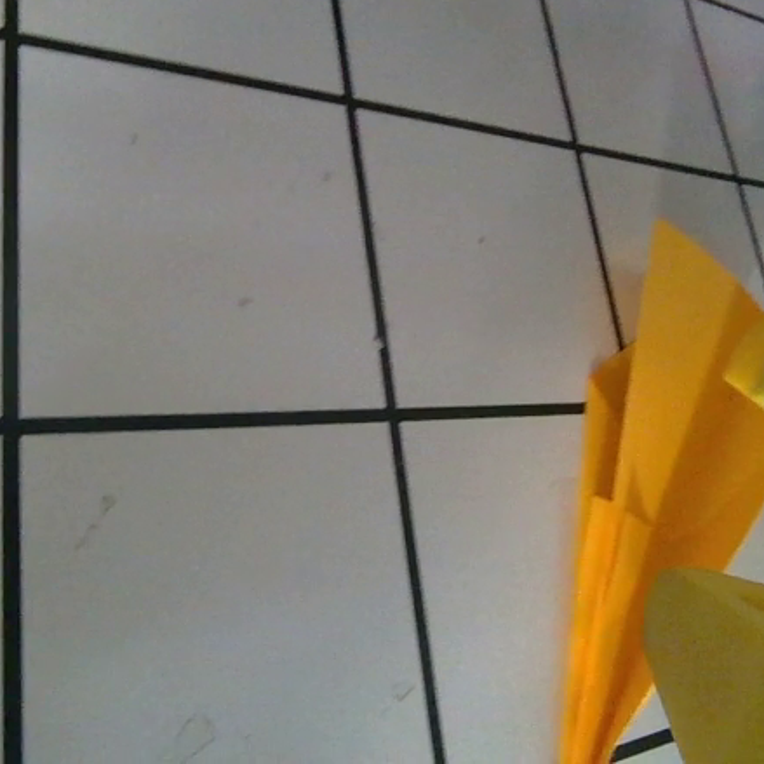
Looking at the image, does the plane at (662,502) sit to the right of the end effector? Answer: yes
Need depth of the plane at (662,502) from the camera. Use inches. Answer: 8.6 in
